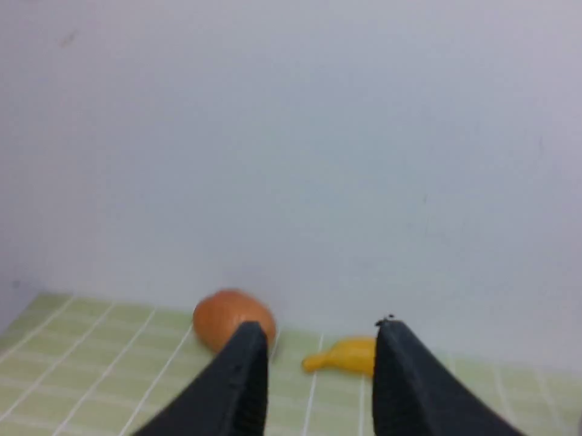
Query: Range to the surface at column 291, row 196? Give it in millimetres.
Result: About 539mm from the camera.
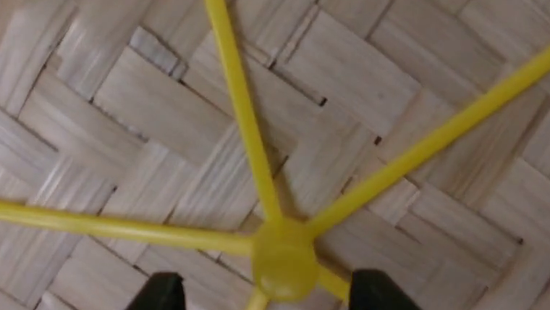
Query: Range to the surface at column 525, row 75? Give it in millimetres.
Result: About 154mm from the camera.
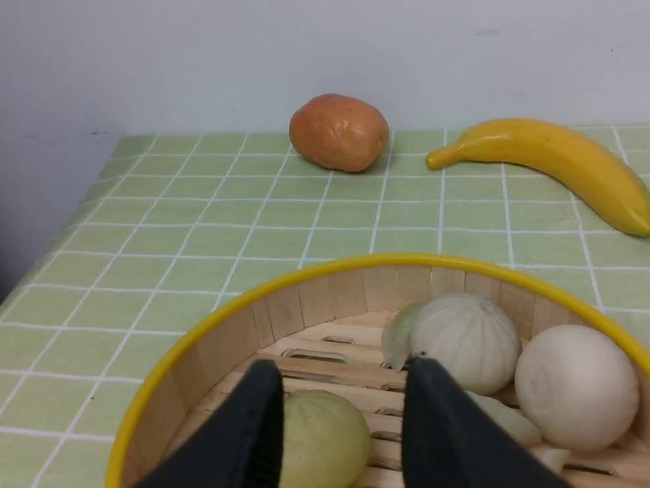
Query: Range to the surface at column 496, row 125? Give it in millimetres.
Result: About 481mm from the camera.
